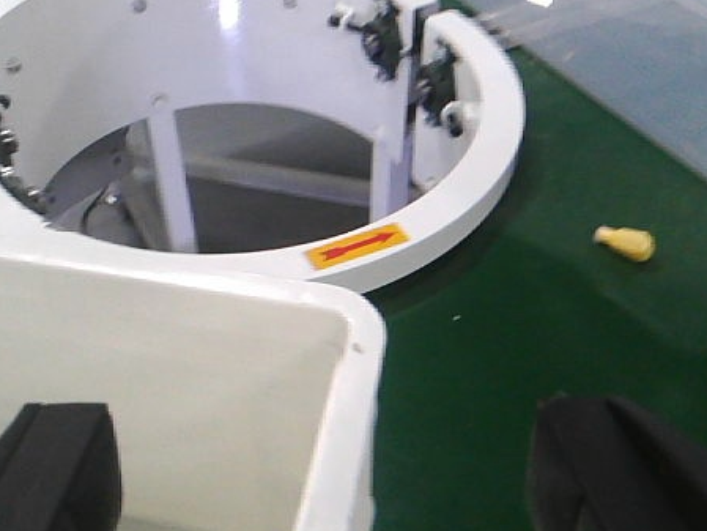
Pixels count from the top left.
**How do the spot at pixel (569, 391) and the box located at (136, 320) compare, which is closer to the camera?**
Looks like the box located at (136, 320).

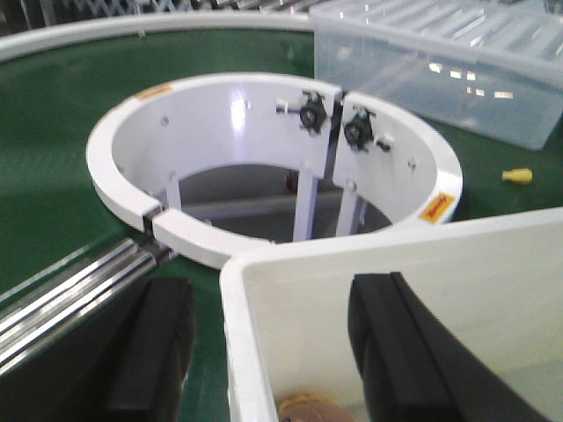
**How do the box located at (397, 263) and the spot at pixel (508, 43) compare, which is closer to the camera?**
Looks like the box located at (397, 263).

